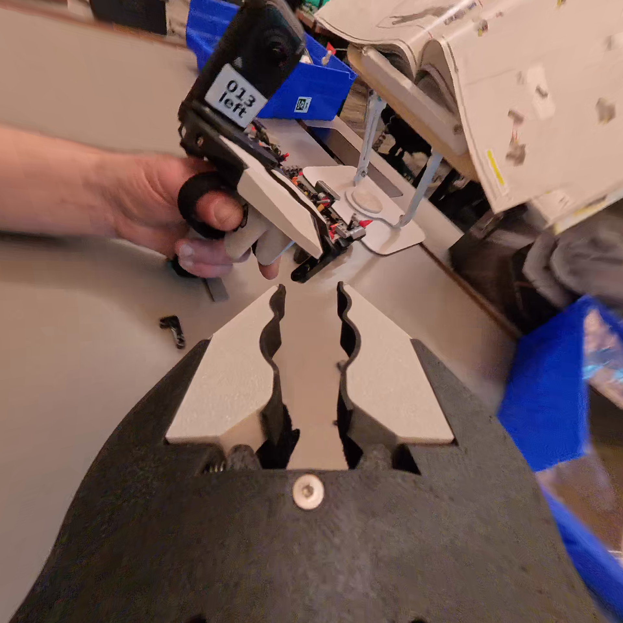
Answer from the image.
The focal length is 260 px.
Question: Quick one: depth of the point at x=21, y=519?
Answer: Its depth is about 5.8 in.

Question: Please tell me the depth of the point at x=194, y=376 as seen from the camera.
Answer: 3.1 in, roughly.

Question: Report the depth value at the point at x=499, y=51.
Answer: Estimated at 10.3 in.

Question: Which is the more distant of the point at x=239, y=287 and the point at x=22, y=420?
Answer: The point at x=239, y=287 is further.

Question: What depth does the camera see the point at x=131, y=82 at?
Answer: Close to 17.0 in.

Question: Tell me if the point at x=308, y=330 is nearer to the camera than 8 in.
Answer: No.

